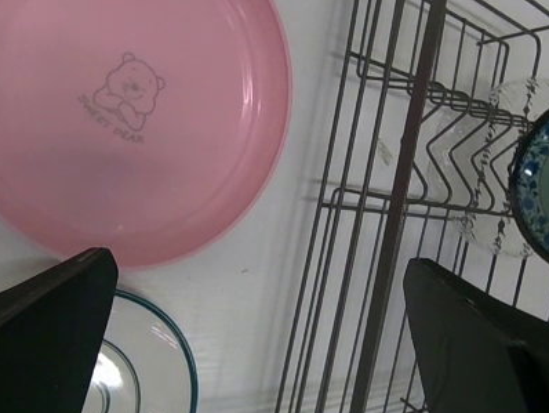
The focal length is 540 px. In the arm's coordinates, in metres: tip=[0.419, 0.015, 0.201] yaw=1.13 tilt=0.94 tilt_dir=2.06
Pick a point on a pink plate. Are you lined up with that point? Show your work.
Pink plate: at (115, 68)
Spot straight below the gripper: (56, 187)
Offset right in the picture ≈ 0.035 m
Offset up in the picture ≈ 0.063 m
Picture right, in the arm's axes = (cos(yaw), sin(yaw)) = (cos(1.13), sin(1.13)) = (0.427, 0.904)
Picture up, in the arm's axes = (-sin(yaw), cos(yaw)) = (-0.904, 0.427)
Move = offset right · picture right + offset up · picture up = 0.035 · (0.427, 0.904) + 0.063 · (-0.904, 0.427) = (-0.042, 0.059) m
Goal = tip + move = (0.419, 0.015) + (-0.042, 0.059) = (0.377, 0.074) m
Distance to move = √((-0.042)² + 0.059²) = 0.072 m
Lined up (within 0.02 m)? 0.072 ≥ 0.02, so no
